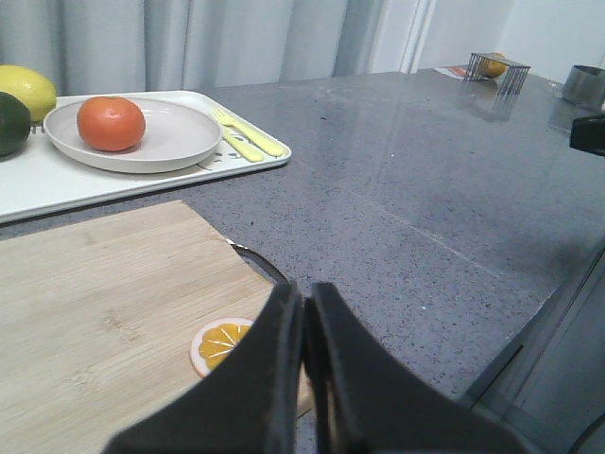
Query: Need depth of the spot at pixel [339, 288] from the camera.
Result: 405 millimetres
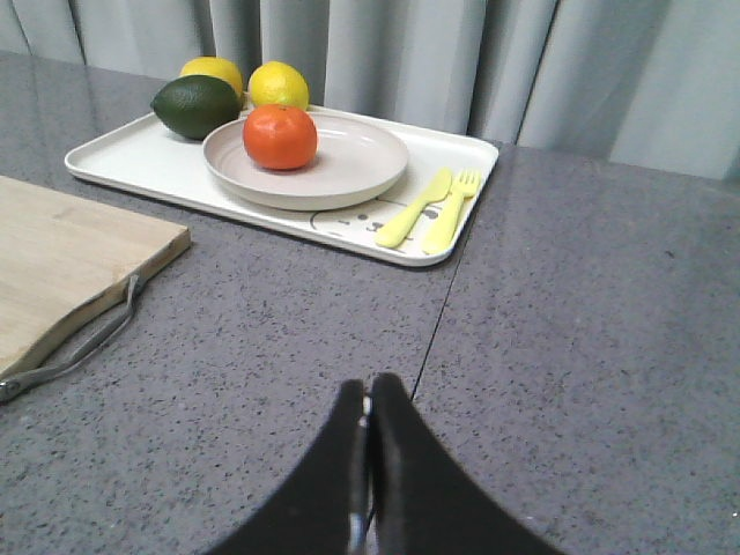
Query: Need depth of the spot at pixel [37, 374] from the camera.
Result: 324 millimetres
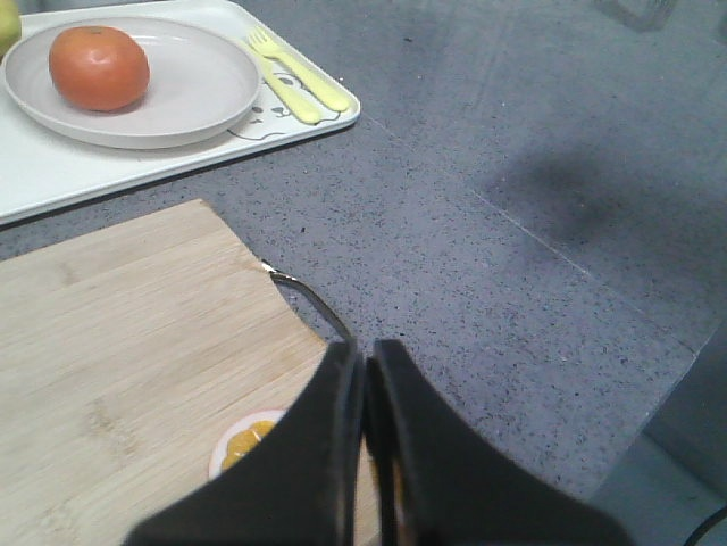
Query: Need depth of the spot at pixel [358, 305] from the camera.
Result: 362 millimetres
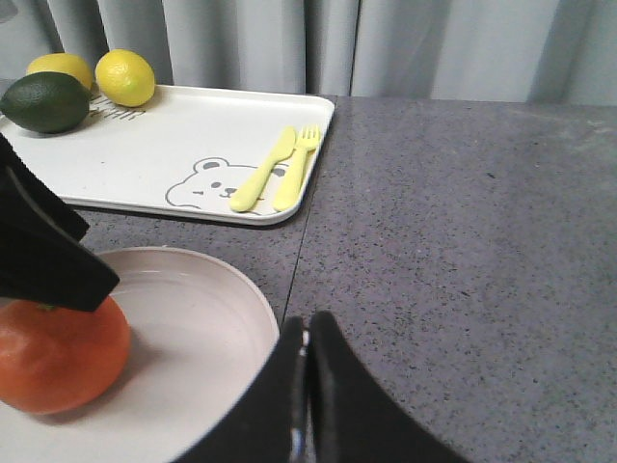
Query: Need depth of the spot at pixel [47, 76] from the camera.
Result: 513 millimetres
